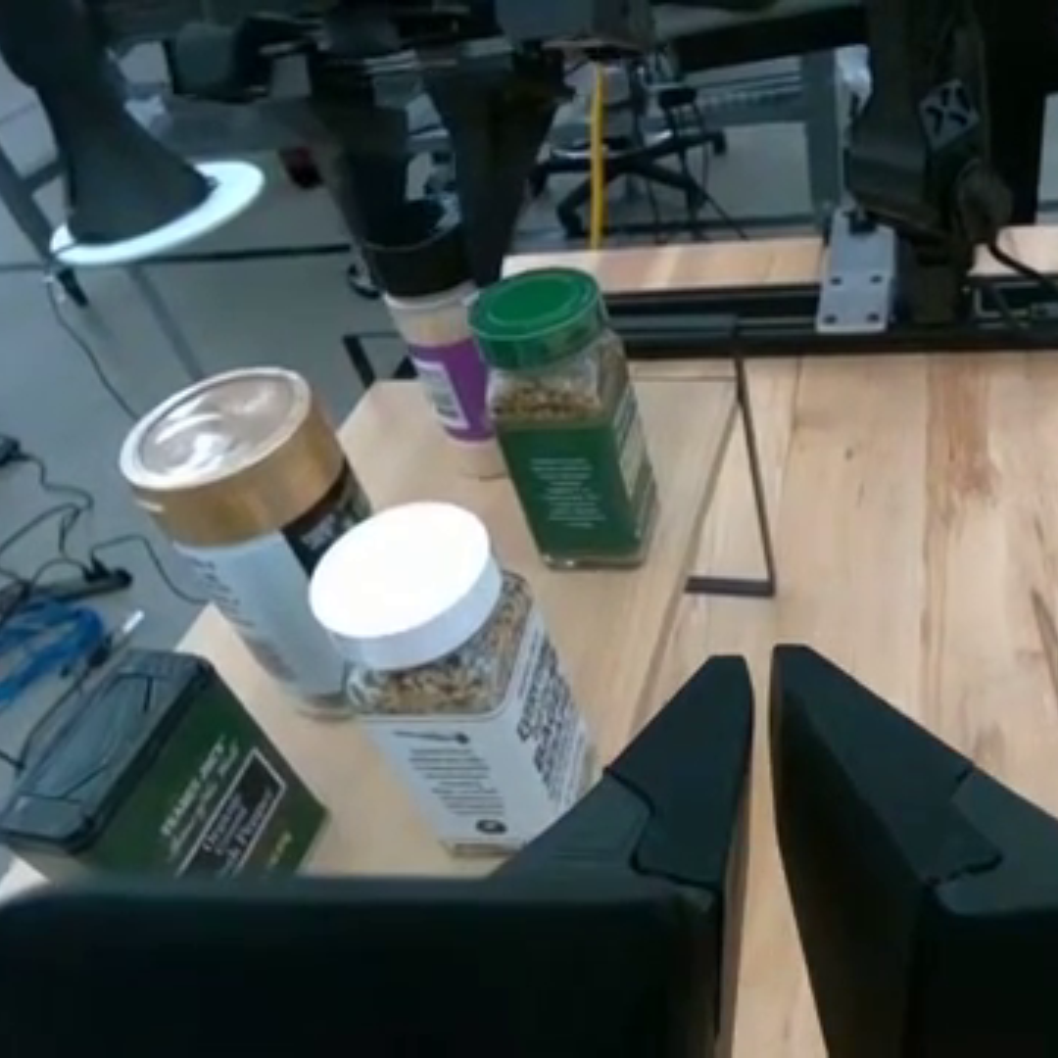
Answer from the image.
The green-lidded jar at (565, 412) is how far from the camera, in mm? Approximately 318 mm.
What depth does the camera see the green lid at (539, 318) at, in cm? Its depth is about 30.6 cm.
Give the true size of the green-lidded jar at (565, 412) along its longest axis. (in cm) 11.0 cm.
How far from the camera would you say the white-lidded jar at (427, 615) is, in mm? Approximately 216 mm.
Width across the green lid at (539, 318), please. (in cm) It measures about 4.1 cm.
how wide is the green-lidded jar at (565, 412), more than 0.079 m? No.
